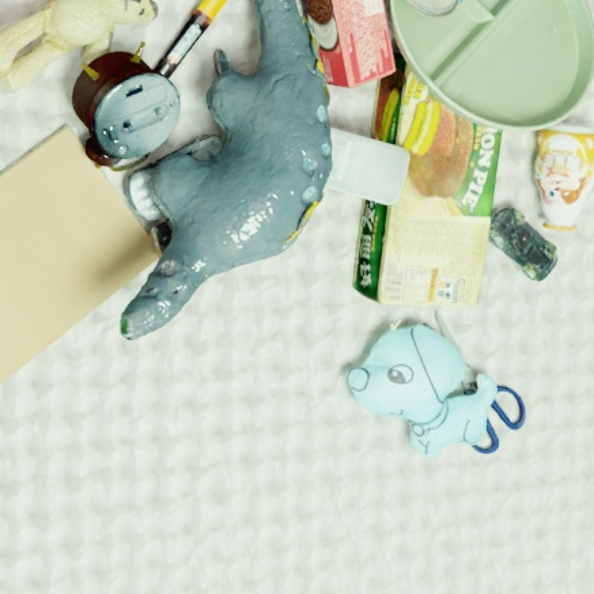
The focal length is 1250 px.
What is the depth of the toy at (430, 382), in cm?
123.9
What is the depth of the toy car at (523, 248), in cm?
127.8
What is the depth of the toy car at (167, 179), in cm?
111.6
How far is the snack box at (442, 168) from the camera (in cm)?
120.7
